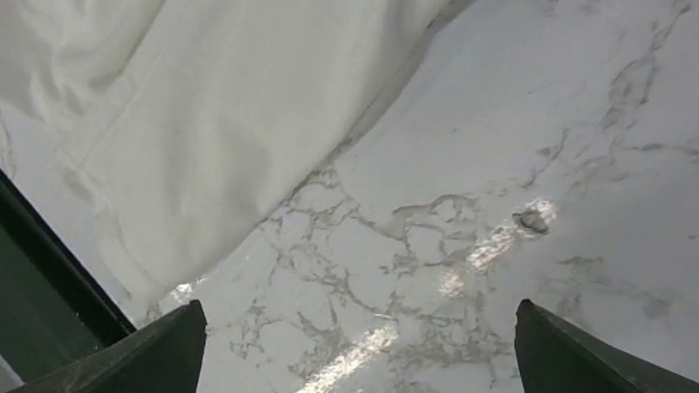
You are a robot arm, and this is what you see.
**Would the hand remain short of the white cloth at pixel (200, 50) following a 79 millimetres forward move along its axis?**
yes

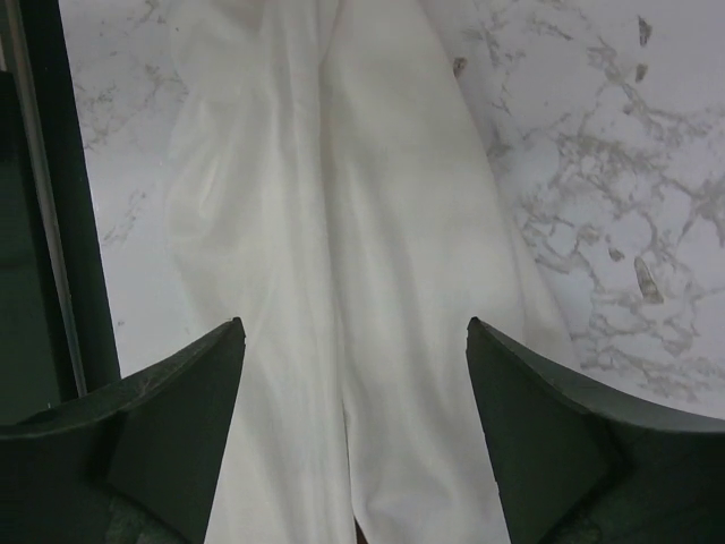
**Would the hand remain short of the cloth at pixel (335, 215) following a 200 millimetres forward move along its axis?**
no

